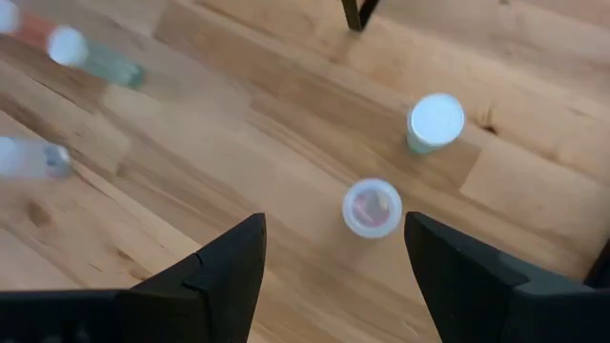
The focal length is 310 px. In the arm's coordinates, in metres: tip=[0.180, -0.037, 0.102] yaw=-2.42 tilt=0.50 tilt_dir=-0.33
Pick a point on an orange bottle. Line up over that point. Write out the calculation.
Orange bottle: at (24, 25)
Going straight down, the gripper lands at: (360, 214)
Gap right in the picture ≈ -0.263 m
Gap up in the picture ≈ 0.143 m
Picture right, in the arm's axes = (cos(yaw), sin(yaw)) = (cos(-2.42), sin(-2.42)) = (-0.751, -0.661)
Picture up, in the arm's axes = (-sin(yaw), cos(yaw)) = (0.661, -0.751)
Move = gap right × picture right + gap up × picture up = -0.263 × (-0.751, -0.661) + 0.143 × (0.661, -0.751) = (0.292, 0.066) m
Target = tip + move = (0.180, -0.037) + (0.292, 0.066) = (0.472, 0.029) m
Length of the move = √(0.292² + 0.066²) = 0.299 m
Already lined up (within 0.02 m)? 0.299 ≥ 0.02, so no
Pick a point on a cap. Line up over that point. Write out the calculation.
Cap: at (67, 43)
Going straight down, the gripper lands at: (360, 214)
Gap right in the picture ≈ -0.204 m
Gap up in the picture ≈ 0.115 m
Picture right, in the arm's axes = (cos(yaw), sin(yaw)) = (cos(-2.42), sin(-2.42)) = (-0.751, -0.661)
Picture up, in the arm's axes = (-sin(yaw), cos(yaw)) = (0.661, -0.751)
Move = gap right × picture right + gap up × picture up = -0.204 × (-0.751, -0.661) + 0.115 × (0.661, -0.751) = (0.229, 0.048) m
Target = tip + move = (0.180, -0.037) + (0.229, 0.048) = (0.409, 0.011) m
Length of the move = √(0.229² + 0.048²) = 0.234 m
Already lined up (within 0.02 m)? 0.234 ≥ 0.02, so no
